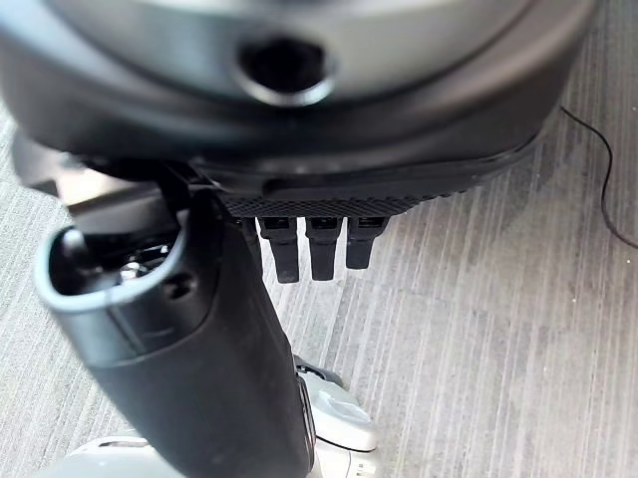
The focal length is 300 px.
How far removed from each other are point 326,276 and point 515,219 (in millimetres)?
604

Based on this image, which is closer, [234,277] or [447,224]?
[234,277]

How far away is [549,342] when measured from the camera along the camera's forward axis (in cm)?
57.8

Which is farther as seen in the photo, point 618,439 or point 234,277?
point 618,439

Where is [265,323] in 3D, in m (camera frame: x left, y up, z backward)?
(0.017, -0.024, -0.099)

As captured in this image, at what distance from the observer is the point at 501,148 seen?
0.064 metres

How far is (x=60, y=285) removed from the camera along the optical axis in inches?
2.48

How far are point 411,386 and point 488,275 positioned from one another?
267 mm

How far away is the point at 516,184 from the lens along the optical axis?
636 mm

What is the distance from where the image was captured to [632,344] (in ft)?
1.938

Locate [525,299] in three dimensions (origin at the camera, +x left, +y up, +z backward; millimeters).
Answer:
(-407, -98, -591)

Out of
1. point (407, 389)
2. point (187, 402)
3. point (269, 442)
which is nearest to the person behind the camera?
point (187, 402)

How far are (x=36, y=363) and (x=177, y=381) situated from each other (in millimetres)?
688

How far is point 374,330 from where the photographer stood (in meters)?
0.564

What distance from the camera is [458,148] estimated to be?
0.199 feet

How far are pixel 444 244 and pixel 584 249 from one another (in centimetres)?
29.3

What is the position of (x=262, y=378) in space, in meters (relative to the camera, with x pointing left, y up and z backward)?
(0.019, -0.044, -0.102)

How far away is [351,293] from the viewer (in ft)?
1.897

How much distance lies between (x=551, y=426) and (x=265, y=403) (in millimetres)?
700

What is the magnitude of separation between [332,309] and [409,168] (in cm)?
52.1

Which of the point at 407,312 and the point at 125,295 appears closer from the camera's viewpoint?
the point at 125,295

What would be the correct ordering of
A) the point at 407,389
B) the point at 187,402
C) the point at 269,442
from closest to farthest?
1. the point at 187,402
2. the point at 269,442
3. the point at 407,389

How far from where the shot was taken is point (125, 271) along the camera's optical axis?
0.067m
